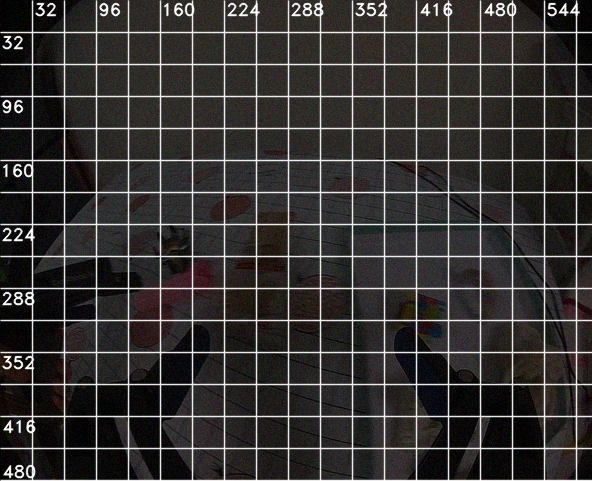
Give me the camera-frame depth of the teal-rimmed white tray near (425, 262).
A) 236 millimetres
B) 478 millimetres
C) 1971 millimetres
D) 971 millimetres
A

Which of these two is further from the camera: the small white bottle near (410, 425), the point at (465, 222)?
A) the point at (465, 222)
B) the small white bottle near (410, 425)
A

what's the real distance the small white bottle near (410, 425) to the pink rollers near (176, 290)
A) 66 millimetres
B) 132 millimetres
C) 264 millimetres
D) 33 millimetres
C

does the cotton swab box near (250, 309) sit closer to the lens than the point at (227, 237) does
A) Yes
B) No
A

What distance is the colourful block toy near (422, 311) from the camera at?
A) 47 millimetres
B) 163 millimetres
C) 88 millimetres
B

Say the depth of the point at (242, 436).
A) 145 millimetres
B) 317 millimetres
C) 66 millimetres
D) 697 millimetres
A

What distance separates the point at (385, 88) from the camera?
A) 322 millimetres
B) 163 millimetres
A

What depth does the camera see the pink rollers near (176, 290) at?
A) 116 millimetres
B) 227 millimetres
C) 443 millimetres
B

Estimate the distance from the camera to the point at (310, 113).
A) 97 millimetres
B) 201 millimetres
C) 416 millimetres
C

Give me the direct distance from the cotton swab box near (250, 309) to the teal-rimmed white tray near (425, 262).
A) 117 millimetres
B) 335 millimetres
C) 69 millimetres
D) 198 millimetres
D

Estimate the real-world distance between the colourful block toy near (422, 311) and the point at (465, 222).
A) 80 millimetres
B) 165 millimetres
B

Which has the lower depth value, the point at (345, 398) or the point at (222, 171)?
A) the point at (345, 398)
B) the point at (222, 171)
A

